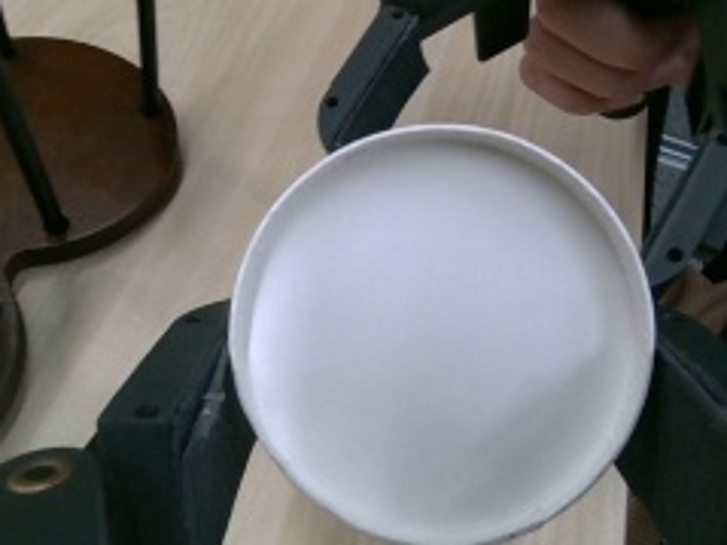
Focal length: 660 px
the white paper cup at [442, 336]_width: 5 cm.
